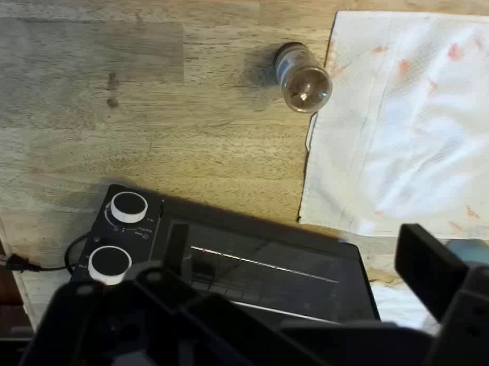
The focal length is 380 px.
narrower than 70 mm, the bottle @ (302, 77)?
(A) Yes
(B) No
(A)
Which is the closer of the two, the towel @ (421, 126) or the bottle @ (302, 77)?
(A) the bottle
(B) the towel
(A)
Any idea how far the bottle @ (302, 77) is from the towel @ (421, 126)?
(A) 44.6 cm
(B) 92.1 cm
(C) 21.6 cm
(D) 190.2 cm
(C)
